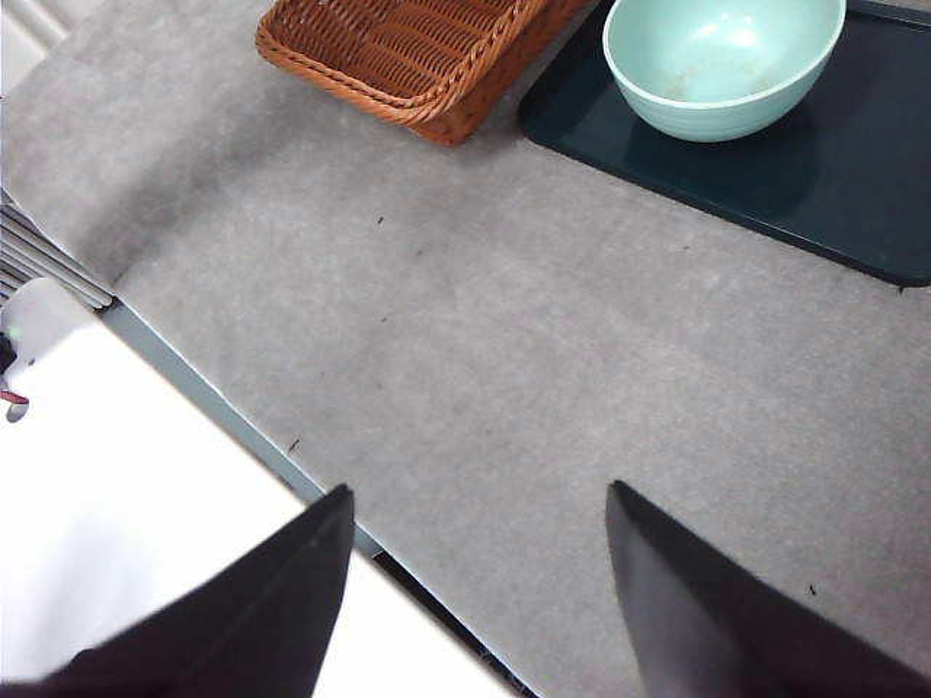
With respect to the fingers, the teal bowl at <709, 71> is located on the right.
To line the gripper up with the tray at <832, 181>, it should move 186 mm to the right and 28 mm up.
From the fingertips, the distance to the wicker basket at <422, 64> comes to 429 mm.
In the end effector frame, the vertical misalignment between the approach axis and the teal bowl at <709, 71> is 83 mm up.
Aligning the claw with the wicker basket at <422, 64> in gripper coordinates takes 40 mm to the left and 91 mm up.
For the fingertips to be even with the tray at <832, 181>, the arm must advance 250 mm.
